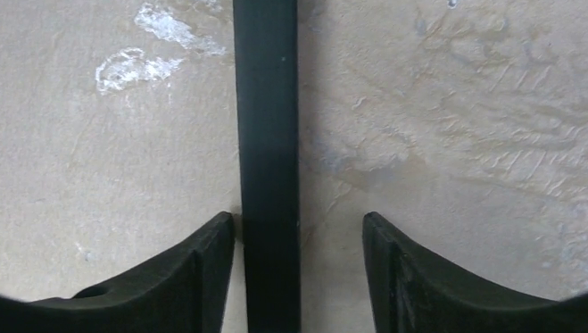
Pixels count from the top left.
Between the spot at (428, 262) and the spot at (550, 79), which is at greater depth?
spot at (550, 79)
Please report the distance between the lens and the spot at (121, 76). Use centimeters. Number only.
14.5
Less than 22cm from the camera: is that where the spot at (313, 120) is? Answer yes or no.
yes
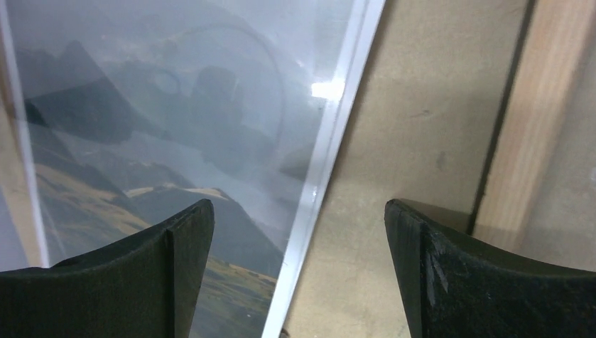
Between the spot at (338, 132) and the spot at (11, 25), which is at greater depth?
spot at (11, 25)
Please report the distance between the lens and the spot at (84, 130). Use centimeters. Number only.
24.6
Less than 30cm from the camera: is that where the spot at (168, 106) is? Answer yes or no.
yes
